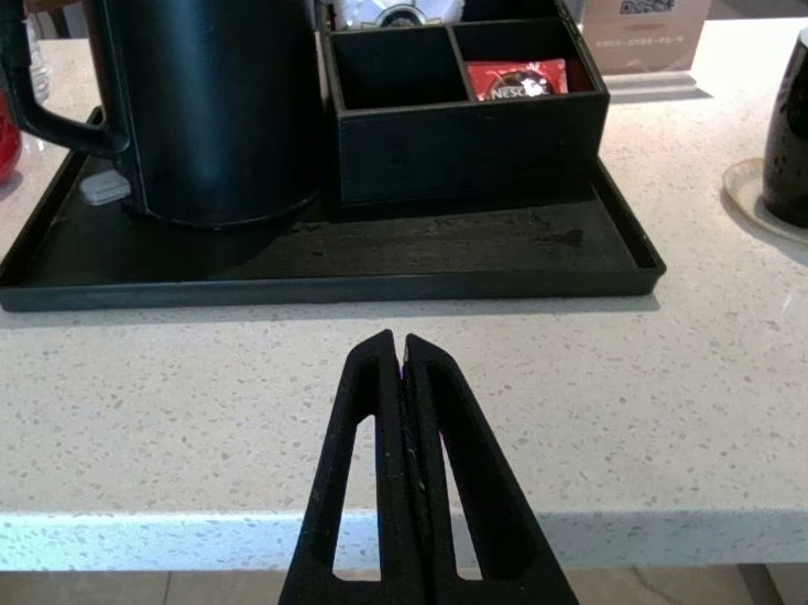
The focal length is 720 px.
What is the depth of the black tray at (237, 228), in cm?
42.1
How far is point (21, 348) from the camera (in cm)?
37.1
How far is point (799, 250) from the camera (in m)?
0.41
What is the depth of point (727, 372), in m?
0.34
